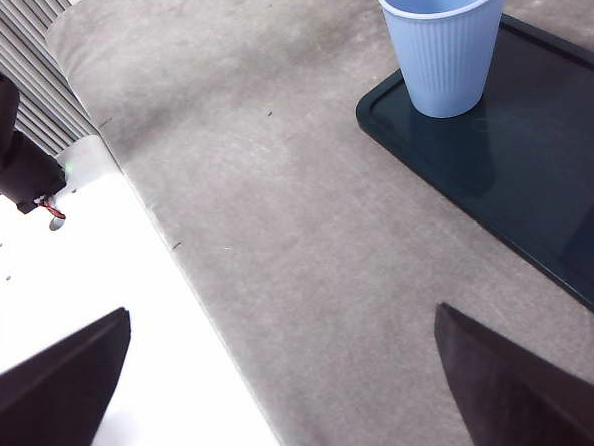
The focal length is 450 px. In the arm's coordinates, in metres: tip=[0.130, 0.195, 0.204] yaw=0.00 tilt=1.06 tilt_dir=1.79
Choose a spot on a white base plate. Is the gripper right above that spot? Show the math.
White base plate: at (73, 303)
Going straight down, the gripper lands at: (396, 442)
Error right in the picture ≈ -0.258 m
Error up in the picture ≈ 0.123 m
Picture right, in the arm's axes = (cos(yaw), sin(yaw)) = (cos(0.00), sin(0.00)) = (1.000, 0.000)
Picture up, in the arm's axes = (-sin(yaw), cos(yaw)) = (0.000, 1.000)
Move = error right × picture right + error up × picture up = -0.258 × (1.000, 0.000) + 0.123 × (0.000, 1.000) = (-0.258, 0.123) m
Goal = tip + move = (0.130, 0.195) + (-0.258, 0.123) = (-0.128, 0.318) m
Distance to move = √((-0.258)² + 0.123²) = 0.286 m
Lined up (within 0.02 m)? 0.286 ≥ 0.02, so no
